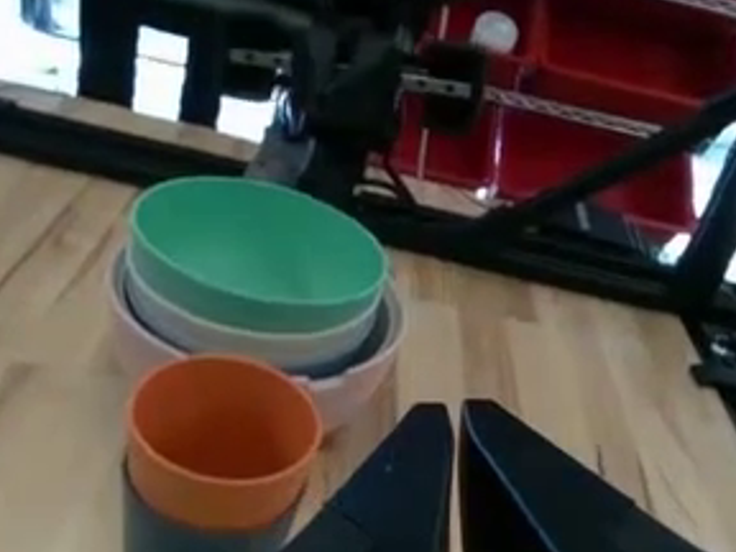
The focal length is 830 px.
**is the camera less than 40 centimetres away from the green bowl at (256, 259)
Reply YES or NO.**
NO.

